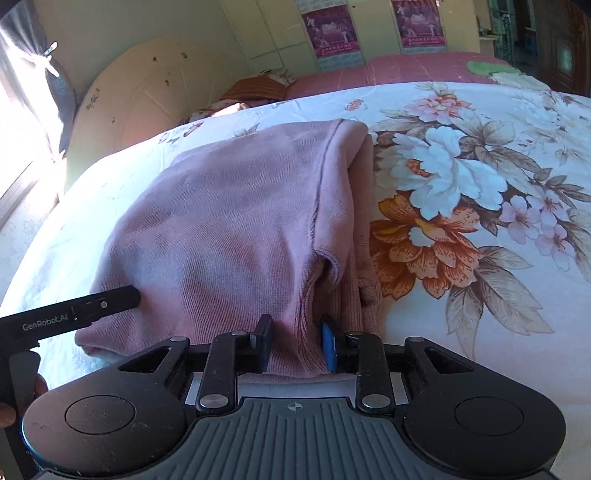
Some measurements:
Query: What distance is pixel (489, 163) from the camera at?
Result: about 206 millimetres
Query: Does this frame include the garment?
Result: yes
